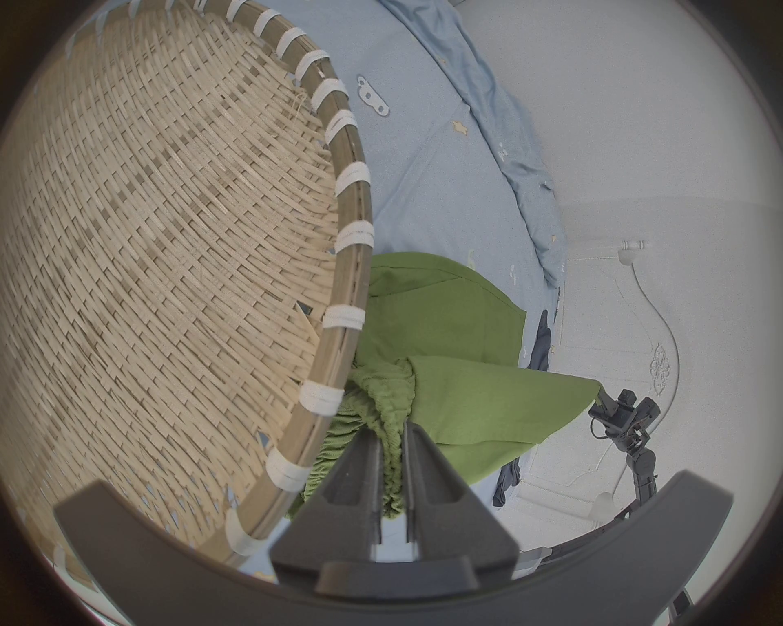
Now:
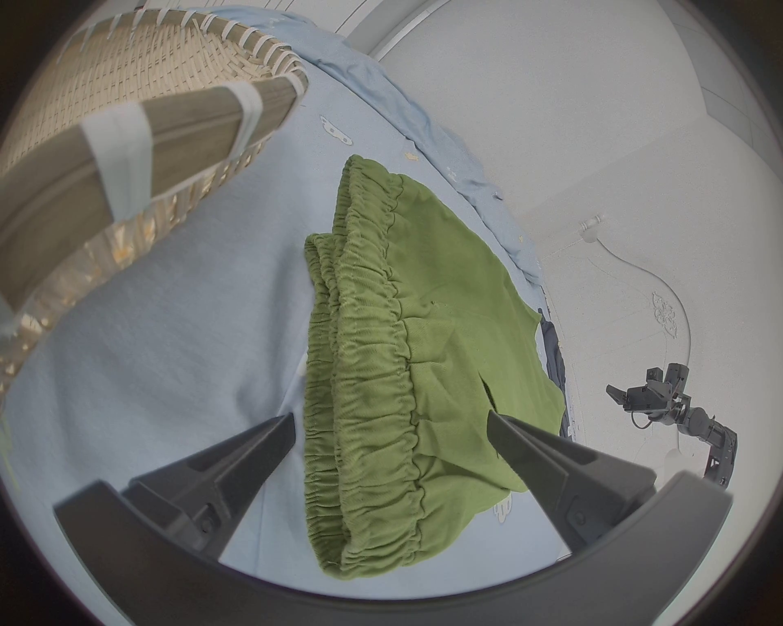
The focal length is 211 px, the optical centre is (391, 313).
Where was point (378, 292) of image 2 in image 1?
moved
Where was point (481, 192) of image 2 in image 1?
[529, 178]
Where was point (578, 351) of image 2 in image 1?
[567, 362]
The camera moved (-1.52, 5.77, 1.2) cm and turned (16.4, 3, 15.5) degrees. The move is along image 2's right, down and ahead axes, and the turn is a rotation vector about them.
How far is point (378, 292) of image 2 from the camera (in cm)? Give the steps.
Same point in image 1: it moved, so can't triangulate
Depth by eye ≈ 8.9 cm
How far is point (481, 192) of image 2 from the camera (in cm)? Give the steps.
Same point in image 1: (529, 178)
Lens distortion: too large to triangulate
Depth by eye ≈ 52.0 cm
